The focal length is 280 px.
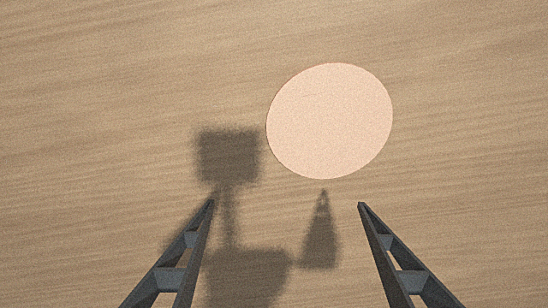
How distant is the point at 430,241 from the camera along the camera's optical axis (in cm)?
28.8

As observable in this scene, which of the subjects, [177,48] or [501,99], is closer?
[177,48]

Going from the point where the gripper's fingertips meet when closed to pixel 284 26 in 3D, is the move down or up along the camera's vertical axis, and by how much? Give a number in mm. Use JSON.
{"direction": "up", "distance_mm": 115}

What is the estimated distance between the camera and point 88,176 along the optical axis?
242 millimetres

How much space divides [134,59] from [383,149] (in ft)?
0.666

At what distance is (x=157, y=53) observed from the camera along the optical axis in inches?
7.54

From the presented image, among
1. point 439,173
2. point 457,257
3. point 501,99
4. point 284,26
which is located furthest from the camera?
point 457,257

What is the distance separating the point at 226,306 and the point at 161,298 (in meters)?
0.078

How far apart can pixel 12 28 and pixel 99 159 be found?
10.4 centimetres

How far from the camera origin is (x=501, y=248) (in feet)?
0.966

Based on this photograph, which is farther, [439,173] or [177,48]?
[439,173]

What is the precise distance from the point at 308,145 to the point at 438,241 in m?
0.185

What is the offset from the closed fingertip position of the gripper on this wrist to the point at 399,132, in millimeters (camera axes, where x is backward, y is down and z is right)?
(-55, -48, 94)

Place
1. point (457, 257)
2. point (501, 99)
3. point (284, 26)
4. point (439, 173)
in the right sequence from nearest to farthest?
point (284, 26), point (501, 99), point (439, 173), point (457, 257)

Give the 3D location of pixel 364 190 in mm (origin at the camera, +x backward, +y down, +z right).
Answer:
(-254, 34, 83)

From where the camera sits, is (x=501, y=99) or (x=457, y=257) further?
(x=457, y=257)

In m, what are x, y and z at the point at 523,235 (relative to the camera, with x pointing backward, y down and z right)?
(-0.286, 0.084, 0.258)

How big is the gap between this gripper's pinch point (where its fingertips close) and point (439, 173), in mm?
159

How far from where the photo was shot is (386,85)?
20.5 cm

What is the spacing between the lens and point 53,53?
7.51 inches

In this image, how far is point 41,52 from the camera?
0.190 m

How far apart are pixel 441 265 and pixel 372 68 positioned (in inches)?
9.62

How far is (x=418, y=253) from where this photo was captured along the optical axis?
11.70 inches

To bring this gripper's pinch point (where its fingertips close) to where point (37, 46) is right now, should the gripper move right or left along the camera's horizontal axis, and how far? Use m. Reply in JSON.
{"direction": "left", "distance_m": 0.168}

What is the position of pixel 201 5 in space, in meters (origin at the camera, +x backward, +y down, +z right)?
(-0.177, -0.095, -0.046)

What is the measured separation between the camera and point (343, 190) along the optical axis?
25.4 cm

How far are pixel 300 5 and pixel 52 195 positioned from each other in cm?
26.7
